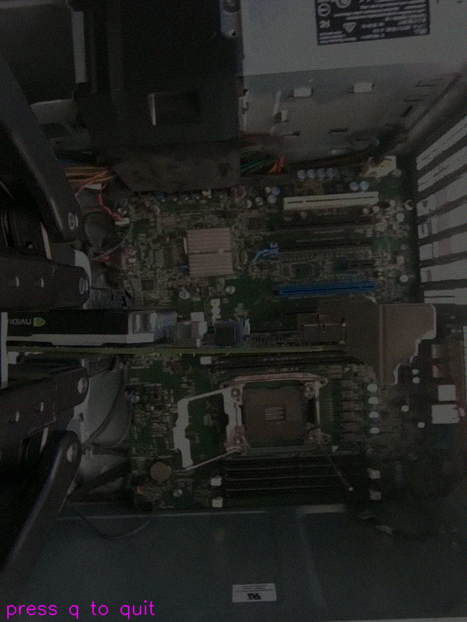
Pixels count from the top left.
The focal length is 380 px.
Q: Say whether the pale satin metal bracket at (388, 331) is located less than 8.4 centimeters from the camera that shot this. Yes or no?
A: no
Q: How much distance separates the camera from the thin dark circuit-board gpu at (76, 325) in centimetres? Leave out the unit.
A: 12.2
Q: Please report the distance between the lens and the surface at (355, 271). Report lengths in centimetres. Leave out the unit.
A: 35.9
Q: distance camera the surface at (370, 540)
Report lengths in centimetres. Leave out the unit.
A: 31.3
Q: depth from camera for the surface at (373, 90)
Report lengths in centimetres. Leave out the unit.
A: 24.7
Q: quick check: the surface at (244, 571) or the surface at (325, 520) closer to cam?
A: surface at (244, 571)
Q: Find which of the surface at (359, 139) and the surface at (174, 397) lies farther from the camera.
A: surface at (174, 397)
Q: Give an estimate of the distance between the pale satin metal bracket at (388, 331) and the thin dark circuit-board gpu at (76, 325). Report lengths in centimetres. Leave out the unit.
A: 10.0
